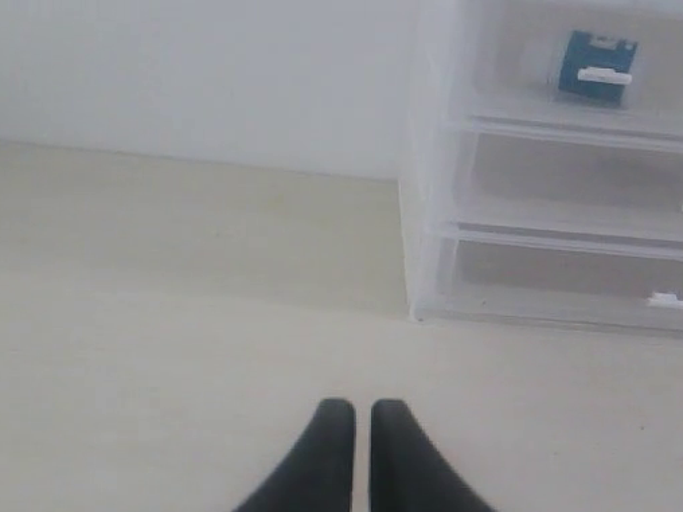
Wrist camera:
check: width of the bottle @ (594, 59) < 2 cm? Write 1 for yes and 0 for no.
0
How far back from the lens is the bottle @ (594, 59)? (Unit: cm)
approx. 39.6 cm
